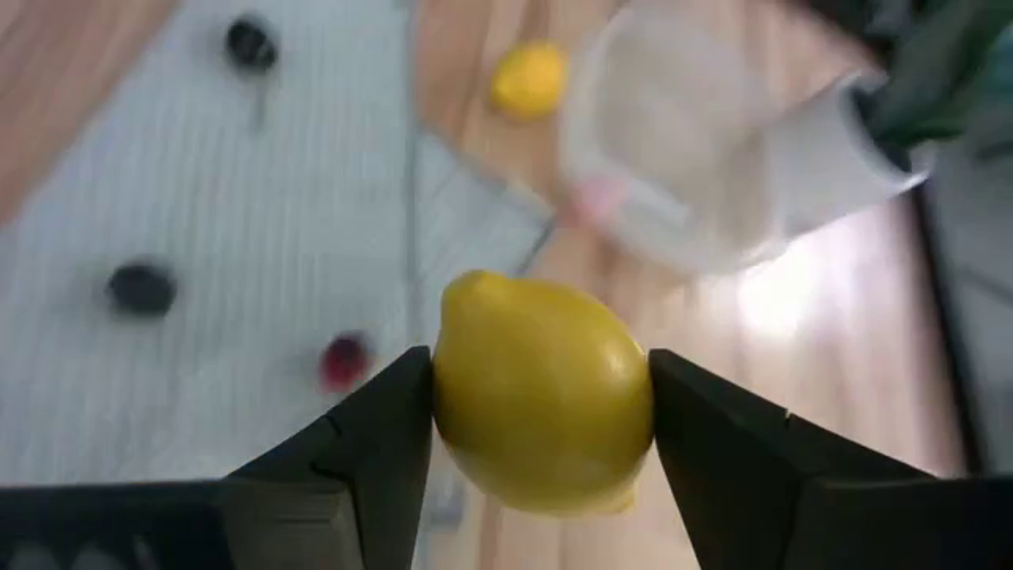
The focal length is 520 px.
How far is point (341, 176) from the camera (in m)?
0.260
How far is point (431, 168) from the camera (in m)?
0.288
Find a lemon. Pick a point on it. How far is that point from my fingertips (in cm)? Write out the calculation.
Where the fingertips would meet: pixel (554, 371), depth: about 10.9 cm
Lemon: pixel (540, 363), depth: about 8.9 cm
Ahead = object depth - fingertip depth = 8.9 - 10.9 = -2.0 cm
Right of the fingertips: about -0.4 cm
Down from the fingertips: about -0.5 cm
Distance = sqrt(ahead^2 + right^2 + down^2) = sqrt((-2.0)^2 + (-0.4)^2 + (-0.5)^2) = 2.1 cm
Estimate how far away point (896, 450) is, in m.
0.379
